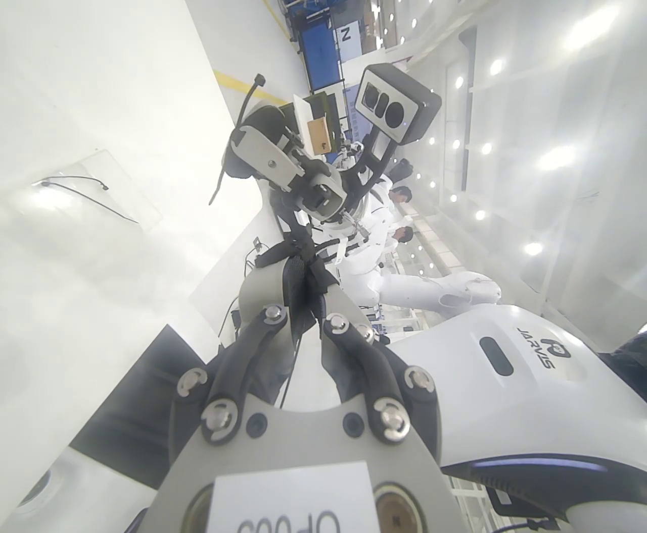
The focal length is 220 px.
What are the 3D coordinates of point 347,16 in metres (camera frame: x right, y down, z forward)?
(0.744, -5.098, 4.632)

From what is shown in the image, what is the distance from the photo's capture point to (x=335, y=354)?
0.284 ft

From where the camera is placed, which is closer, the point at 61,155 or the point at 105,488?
the point at 61,155

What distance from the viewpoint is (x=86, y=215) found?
0.861 feet

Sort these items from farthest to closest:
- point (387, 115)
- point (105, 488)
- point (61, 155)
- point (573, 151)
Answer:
1. point (573, 151)
2. point (105, 488)
3. point (61, 155)
4. point (387, 115)

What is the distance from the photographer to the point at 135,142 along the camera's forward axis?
1.110 feet

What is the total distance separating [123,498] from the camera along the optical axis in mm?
504

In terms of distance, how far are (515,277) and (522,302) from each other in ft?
1.517

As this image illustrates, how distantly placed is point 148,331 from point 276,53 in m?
4.657

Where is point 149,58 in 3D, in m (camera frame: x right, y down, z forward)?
(-0.280, -0.357, 0.390)

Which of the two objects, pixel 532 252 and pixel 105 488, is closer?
pixel 105 488

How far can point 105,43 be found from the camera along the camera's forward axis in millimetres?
318

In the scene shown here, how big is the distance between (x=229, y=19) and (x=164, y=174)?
2939 mm

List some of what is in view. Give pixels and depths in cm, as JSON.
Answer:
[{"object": "printed label", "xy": [289, 496], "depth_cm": 4.7}]

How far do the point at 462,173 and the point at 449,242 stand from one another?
1.561 meters

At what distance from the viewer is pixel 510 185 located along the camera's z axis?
4.096m

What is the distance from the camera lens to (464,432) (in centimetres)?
33.1

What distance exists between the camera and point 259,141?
0.151 metres
